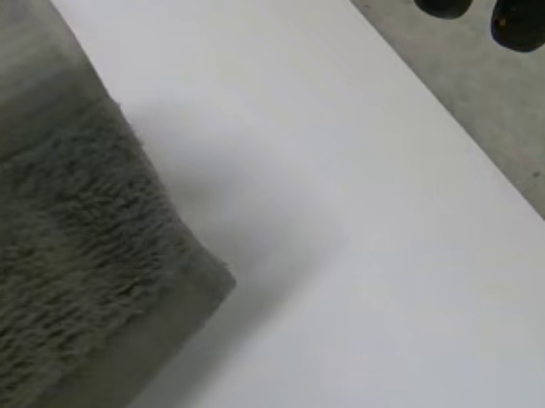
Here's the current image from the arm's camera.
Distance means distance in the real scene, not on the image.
If I drew a straight line from the spot at pixel <290, 72> to the spot at pixel <322, 168>, how long would it be?
Answer: 3.0 inches
Looking at this photo, what's the depth of the spot at pixel <322, 168>?
Answer: 13.4 inches
What's the depth to the spot at pixel <353, 398>?
Answer: 9.6 inches
What's the distance from my viewpoint to the spot at pixel <353, 324>?
Answer: 10.7 inches
Find the distance between the spot at pixel <162, 6> and the camera.
Answer: 13.6 inches
